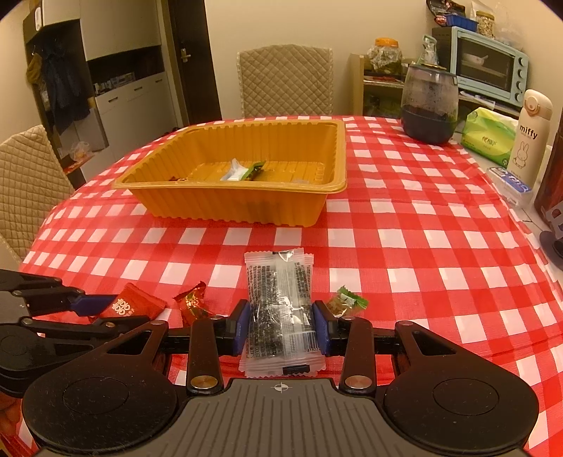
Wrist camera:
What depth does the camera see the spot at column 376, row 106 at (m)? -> Looks like 1.191 metres.
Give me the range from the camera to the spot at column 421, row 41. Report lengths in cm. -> Close to 90.6 centimetres.
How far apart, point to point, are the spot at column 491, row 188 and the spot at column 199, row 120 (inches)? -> I'd say 134.5 inches.
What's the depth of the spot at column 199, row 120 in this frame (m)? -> The camera is 3.036 metres from the spot at column 199, row 120.
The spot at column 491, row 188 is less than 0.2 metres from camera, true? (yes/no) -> no
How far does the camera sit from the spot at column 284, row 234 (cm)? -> Estimated at 28.0 centimetres.
